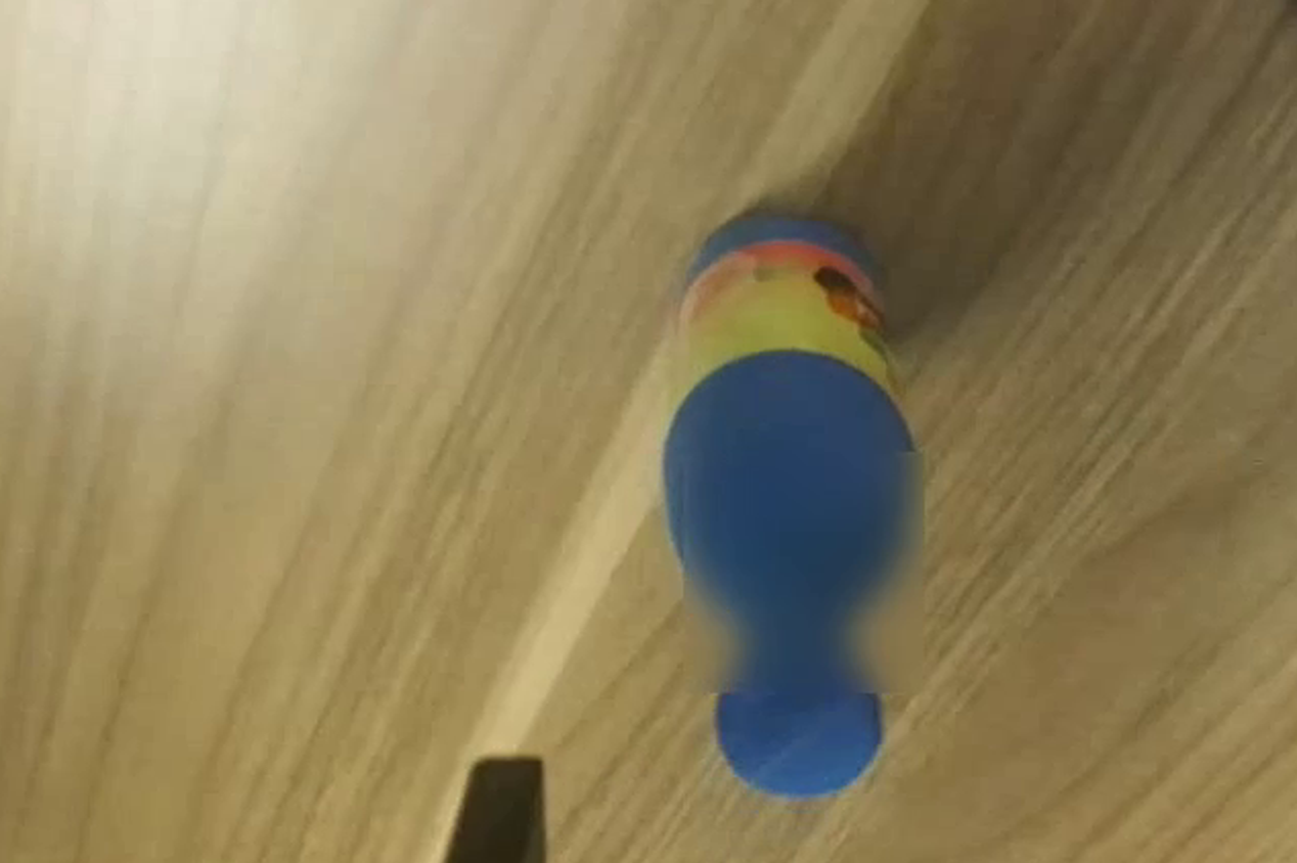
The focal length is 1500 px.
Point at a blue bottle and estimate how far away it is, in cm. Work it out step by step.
Location: (790, 477)
Endpoints: (661, 506), (919, 506)
Size in the image = 919 - 661 = 258 px
Actual size: about 3.2 cm
Depth = focal length * actual size / size in the image = 1500 * 3.2 / 258 = 18.6 cm
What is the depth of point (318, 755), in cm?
30.5
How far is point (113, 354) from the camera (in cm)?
25.4
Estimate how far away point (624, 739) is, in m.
0.30
